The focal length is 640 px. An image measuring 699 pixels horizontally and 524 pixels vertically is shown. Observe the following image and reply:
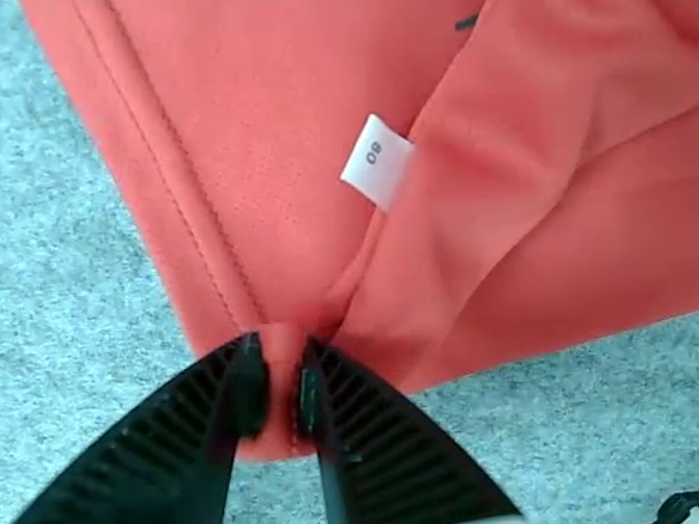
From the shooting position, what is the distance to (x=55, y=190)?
6.54 inches

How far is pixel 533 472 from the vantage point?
22.8cm

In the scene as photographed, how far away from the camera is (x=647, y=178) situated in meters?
0.159

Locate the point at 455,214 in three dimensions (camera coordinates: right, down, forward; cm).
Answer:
(2.4, -1.1, 14.9)

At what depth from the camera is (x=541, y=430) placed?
218mm

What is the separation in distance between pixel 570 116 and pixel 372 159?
0.043 m

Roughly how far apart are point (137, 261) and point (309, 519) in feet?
0.405

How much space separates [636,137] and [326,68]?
74mm

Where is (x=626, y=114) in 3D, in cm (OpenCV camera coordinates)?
(6.1, -3.3, 14.6)

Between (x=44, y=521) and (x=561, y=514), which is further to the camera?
(x=561, y=514)

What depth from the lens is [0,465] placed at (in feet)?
0.736

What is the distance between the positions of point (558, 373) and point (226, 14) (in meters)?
0.144

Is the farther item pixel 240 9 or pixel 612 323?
pixel 612 323

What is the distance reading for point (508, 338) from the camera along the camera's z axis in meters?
0.176

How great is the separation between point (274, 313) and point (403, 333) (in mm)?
35

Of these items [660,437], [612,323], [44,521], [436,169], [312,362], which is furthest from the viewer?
[660,437]

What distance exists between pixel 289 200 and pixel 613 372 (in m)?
0.118

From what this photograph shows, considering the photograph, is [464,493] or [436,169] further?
[436,169]

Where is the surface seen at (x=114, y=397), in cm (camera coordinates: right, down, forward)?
(-7.7, 4.5, 20.7)

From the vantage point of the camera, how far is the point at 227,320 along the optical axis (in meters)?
0.167

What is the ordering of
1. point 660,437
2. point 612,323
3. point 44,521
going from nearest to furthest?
point 44,521 → point 612,323 → point 660,437

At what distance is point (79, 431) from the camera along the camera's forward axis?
215 mm

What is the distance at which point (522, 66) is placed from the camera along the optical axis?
139 millimetres
